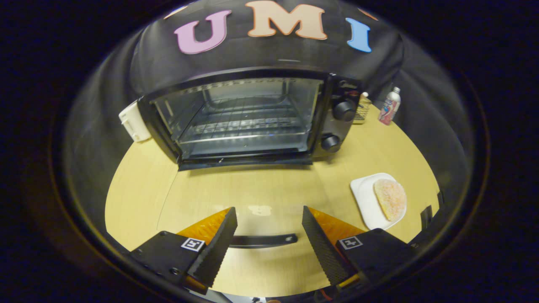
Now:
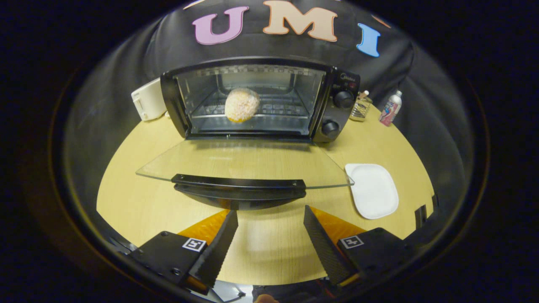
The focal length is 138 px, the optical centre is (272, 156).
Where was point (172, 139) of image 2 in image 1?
[166, 163]
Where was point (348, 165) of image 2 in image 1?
[354, 181]
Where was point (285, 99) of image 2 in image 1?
[278, 108]
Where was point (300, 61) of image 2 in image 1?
[291, 70]
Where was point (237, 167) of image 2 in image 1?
[235, 193]
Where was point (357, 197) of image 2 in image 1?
[365, 213]
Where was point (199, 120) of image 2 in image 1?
[189, 144]
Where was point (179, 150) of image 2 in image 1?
[172, 178]
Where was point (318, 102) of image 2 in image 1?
[316, 114]
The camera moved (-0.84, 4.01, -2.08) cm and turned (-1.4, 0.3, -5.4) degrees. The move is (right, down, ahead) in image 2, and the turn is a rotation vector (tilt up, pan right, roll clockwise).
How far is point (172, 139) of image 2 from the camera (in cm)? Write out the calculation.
Same point in image 1: (166, 163)
Lens distortion: too large to triangulate
Depth by eye ≈ 30.3 cm
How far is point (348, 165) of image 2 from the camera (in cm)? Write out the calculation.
Same point in image 1: (354, 181)
Lens distortion: too large to triangulate
Depth by eye ≈ 26.8 cm
